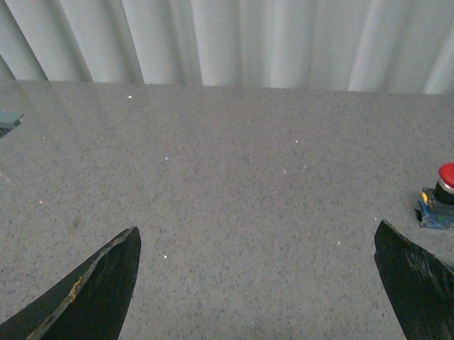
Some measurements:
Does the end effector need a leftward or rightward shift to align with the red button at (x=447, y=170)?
right
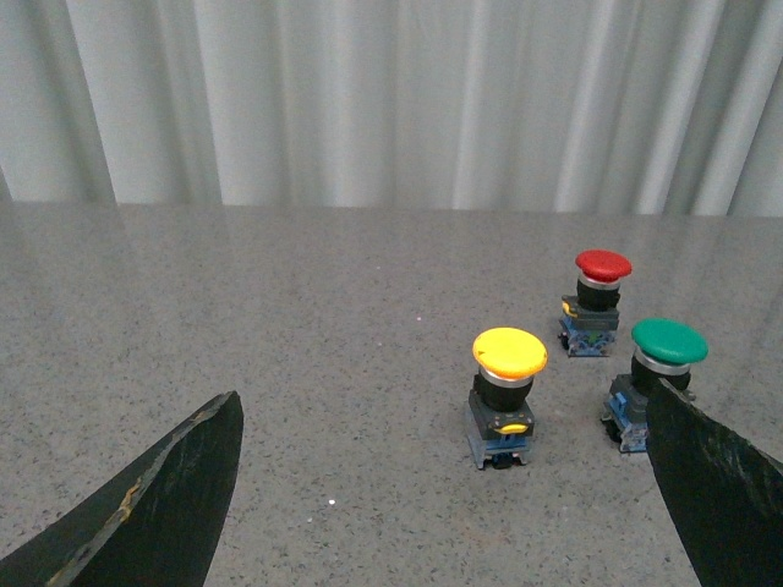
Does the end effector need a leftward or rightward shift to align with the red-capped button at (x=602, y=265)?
right
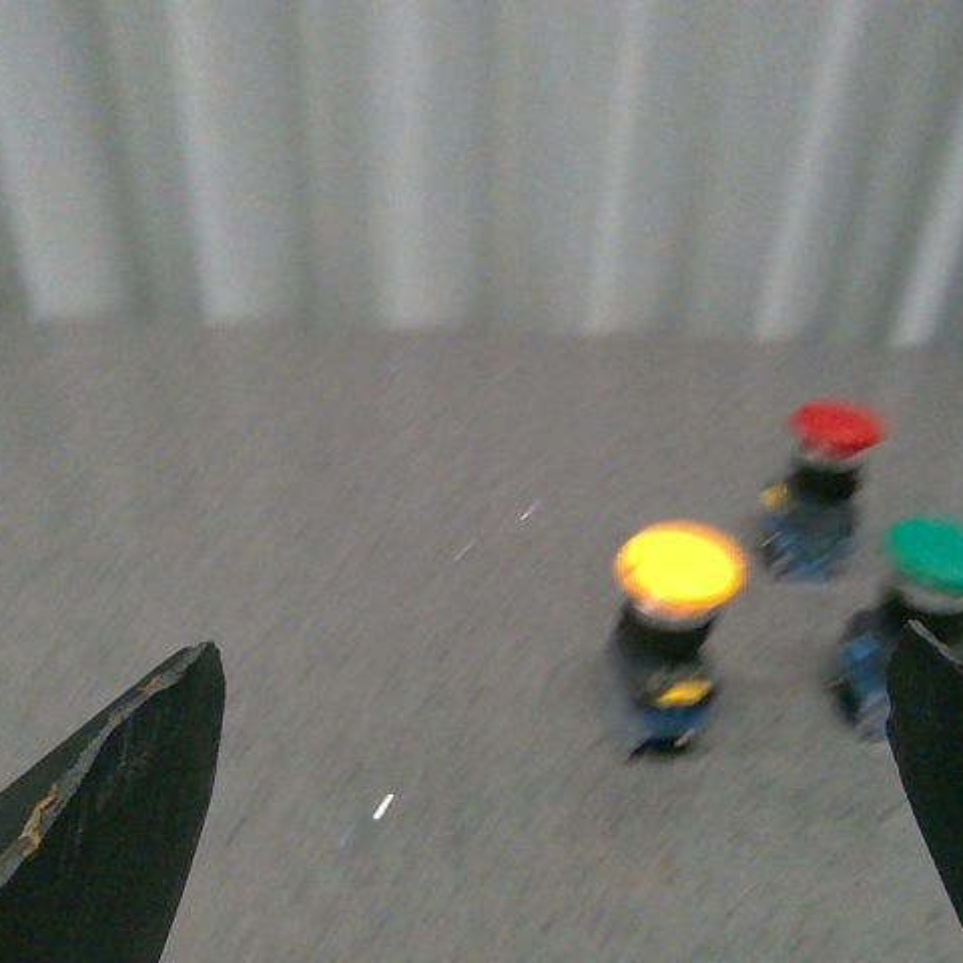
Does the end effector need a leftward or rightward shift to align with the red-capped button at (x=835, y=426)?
right
